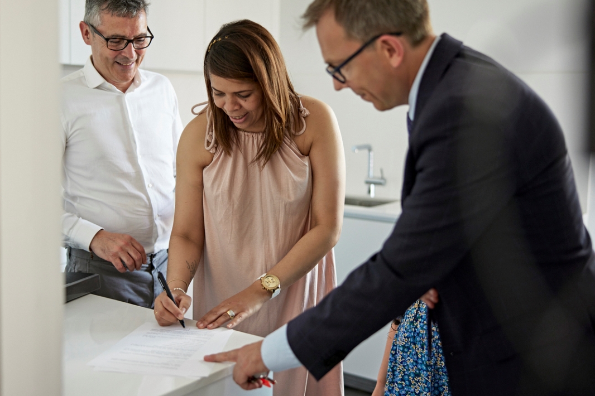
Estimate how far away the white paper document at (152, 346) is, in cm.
114.9
